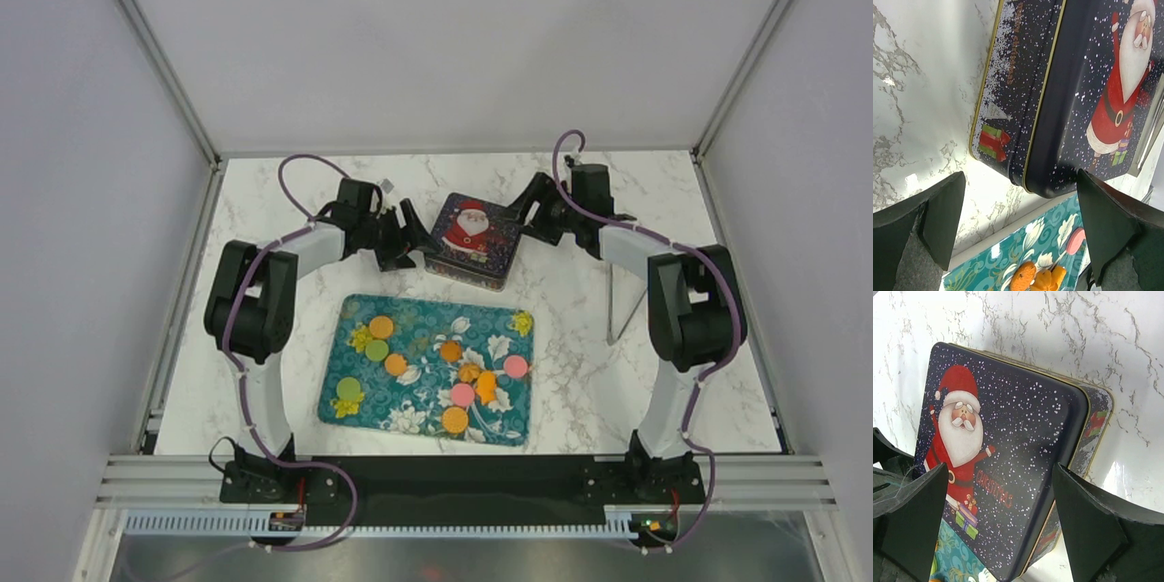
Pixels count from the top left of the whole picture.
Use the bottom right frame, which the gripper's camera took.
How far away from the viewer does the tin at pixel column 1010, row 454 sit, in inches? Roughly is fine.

approximately 7 inches

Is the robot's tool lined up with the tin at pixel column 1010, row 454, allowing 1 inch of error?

yes

